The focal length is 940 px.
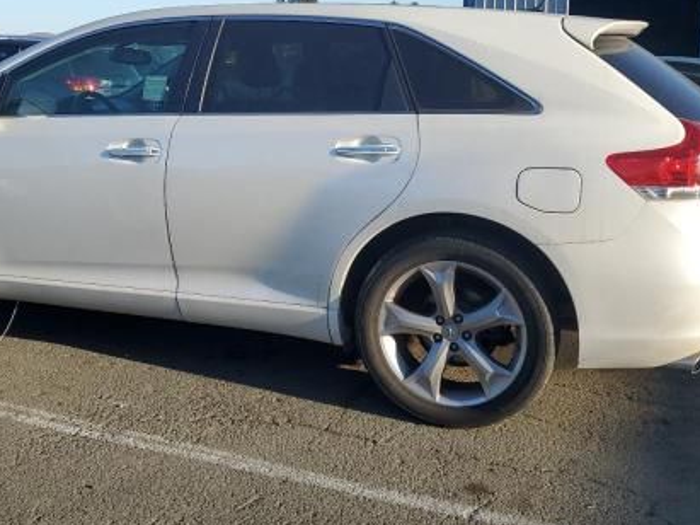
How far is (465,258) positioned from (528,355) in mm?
456

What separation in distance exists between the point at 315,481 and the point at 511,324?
3.30 ft

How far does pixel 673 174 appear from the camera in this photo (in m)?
3.59

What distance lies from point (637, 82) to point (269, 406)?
6.70 feet

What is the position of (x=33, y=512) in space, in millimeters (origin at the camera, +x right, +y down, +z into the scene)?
(-1070, 843, 3166)

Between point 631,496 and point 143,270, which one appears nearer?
point 631,496

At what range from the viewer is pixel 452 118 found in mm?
3828

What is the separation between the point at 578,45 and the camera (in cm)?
383

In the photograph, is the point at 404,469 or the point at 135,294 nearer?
the point at 404,469

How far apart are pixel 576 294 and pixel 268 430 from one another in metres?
1.35

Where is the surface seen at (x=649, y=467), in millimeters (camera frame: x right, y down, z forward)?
(1133, 776, 3673)

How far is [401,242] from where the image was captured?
12.8 ft

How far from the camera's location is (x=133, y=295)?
4385mm

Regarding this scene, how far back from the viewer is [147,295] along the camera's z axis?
14.3ft

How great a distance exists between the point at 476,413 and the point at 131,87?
7.10ft

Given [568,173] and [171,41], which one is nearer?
[568,173]

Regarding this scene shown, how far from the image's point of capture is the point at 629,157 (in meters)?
3.59

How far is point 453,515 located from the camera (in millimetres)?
3254

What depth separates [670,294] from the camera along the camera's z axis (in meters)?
3.64

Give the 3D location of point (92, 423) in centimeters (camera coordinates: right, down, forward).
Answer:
(-107, 67, 390)

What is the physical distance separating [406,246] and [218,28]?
4.55 ft
